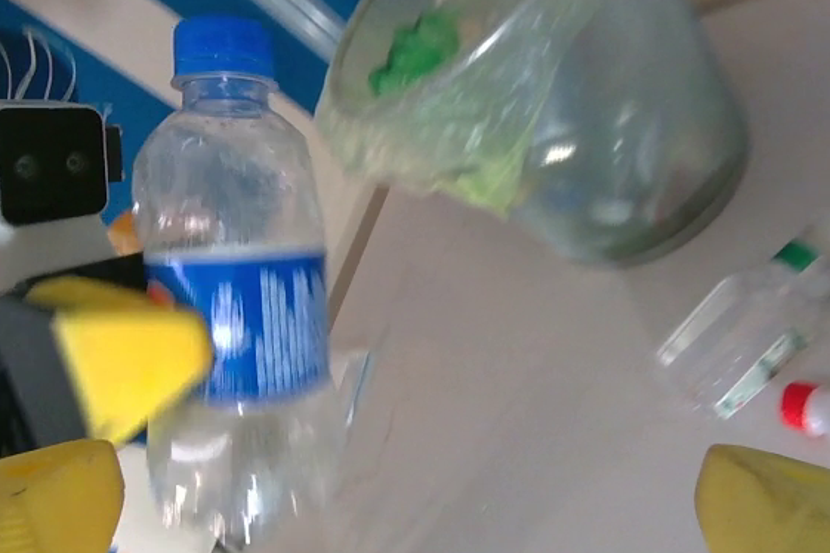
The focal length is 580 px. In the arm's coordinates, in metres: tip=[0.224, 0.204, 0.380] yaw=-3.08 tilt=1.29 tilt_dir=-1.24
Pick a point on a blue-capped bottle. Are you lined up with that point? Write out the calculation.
Blue-capped bottle: pixel (228, 216)
Where the gripper would land, going straight down: below the picture
Error right in the picture ≈ -0.054 m
Error up in the picture ≈ 0.083 m
Picture right, in the arm's axes = (cos(yaw), sin(yaw)) = (cos(-3.08), sin(-3.08)) = (-0.998, -0.062)
Picture up, in the arm's axes = (-sin(yaw), cos(yaw)) = (0.062, -0.998)
Move = error right × picture right + error up × picture up = -0.054 × (-0.998, -0.062) + 0.083 × (0.062, -0.998) = (0.059, -0.079) m
Target = tip + move = (0.224, 0.204) + (0.059, -0.079) = (0.283, 0.125) m
Distance to move = √(0.059² + (-0.079)²) = 0.099 m
Lined up (within 0.02 m)? 0.099 ≥ 0.02, so no
